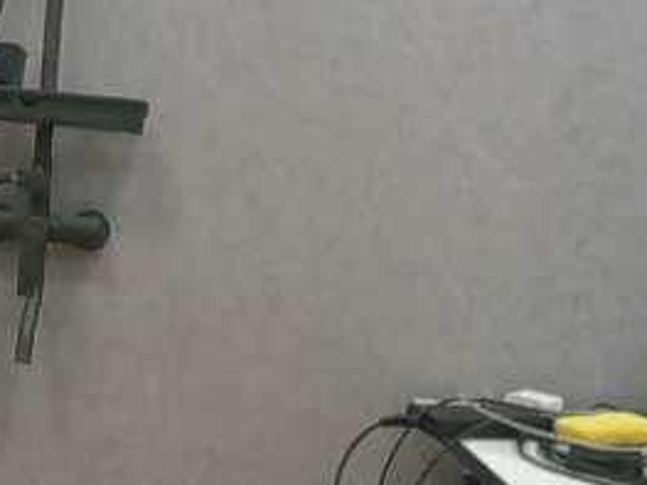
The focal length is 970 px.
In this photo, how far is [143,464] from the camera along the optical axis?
4.674 ft

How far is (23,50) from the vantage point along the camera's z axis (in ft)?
4.199

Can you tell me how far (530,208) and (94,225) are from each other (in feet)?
2.084

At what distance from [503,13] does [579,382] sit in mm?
554

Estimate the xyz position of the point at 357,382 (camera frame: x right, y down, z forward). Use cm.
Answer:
(5.0, 21.2, 147.2)

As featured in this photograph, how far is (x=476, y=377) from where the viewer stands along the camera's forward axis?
4.925 ft

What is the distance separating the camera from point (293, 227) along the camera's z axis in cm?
144.0

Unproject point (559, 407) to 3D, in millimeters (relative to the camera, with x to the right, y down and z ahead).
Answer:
(330, 236, 1427)

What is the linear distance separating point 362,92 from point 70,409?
0.629 meters

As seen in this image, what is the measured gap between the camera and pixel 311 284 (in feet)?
4.758

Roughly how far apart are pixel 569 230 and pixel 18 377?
2.762 ft

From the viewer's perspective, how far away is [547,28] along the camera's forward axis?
1.484 m

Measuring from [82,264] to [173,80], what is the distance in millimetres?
294

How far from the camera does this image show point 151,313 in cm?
141.1

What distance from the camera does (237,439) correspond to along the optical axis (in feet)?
4.747

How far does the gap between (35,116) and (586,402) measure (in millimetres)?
914

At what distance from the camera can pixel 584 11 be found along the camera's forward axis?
1491 mm

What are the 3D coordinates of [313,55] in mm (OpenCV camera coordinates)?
(-19, -262, 1428)
